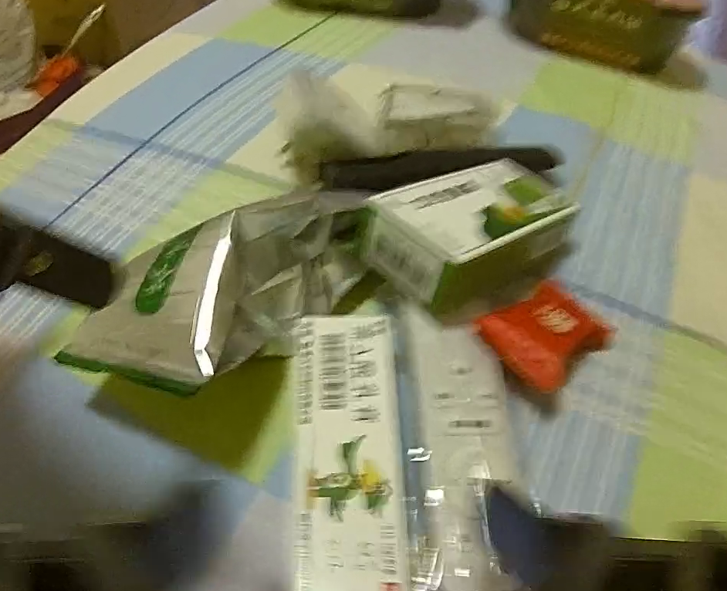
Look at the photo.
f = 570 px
Measured in 3D, the distance from the bagged white remote at (460, 436) to point (465, 93) is 24.2 centimeters.
Measured from the camera, the bagged white remote at (460, 436) is 21.9 centimeters away.
The camera is separated from the long white medicine box at (348, 459) by 20.2 centimeters.
Seen from the camera, point (460, 363) lies at a depth of 24.0 centimeters.
The 3D distance between the long white medicine box at (348, 459) and point (719, 326) comes to 22.4 centimeters.
